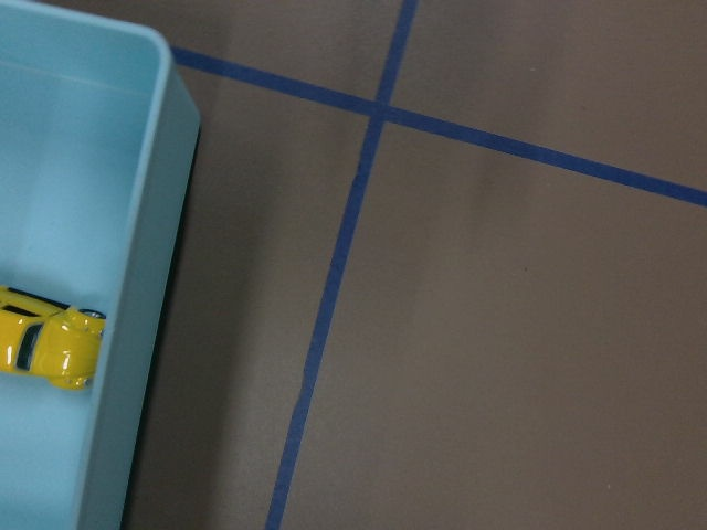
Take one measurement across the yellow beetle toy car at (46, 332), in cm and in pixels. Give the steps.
True size ≈ 4.8 cm
Opposite edges: (35, 375), (55, 301)
Size in the image = sqrt((55 - 35)^2 + (375 - 301)^2) = 77 px
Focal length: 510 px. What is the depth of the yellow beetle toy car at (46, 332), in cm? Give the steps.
Depth = focal length * true size / size in the image = 510 * 4.8 / 77 = 31.8 cm
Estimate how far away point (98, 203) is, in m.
0.337
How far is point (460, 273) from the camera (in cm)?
35.4
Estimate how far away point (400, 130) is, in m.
0.346
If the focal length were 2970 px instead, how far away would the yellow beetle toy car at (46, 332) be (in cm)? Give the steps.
Depth = focal length * true size / size in the image = 2970 * 4.8 / 77 = 185.1 cm
